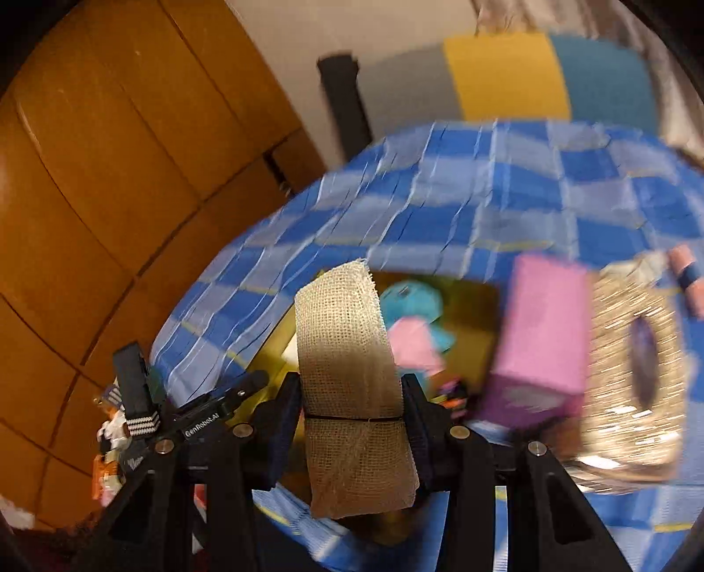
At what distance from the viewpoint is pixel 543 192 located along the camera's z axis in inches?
16.02

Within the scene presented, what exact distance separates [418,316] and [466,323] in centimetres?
7.0

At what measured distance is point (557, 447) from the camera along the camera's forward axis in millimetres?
121

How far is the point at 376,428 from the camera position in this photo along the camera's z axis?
103mm

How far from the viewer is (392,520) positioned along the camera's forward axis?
19.2 centimetres

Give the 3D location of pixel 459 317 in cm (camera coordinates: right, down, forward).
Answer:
(13.3, 1.2, 31.0)

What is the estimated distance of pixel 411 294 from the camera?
0.274m

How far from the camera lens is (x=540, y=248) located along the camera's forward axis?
0.301 meters

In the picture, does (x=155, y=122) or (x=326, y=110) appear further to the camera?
(x=326, y=110)

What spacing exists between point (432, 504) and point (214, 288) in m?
0.719

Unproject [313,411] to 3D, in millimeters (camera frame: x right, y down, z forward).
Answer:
(-15, 44, 109)

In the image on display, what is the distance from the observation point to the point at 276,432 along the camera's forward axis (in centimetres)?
7.7

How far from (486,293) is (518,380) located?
17.0 centimetres

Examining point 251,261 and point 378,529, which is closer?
point 378,529

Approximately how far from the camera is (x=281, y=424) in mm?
82

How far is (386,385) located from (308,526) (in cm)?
22.8

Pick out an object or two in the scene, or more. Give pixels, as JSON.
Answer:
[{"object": "pink-and-blue roll", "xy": [686, 281]}]
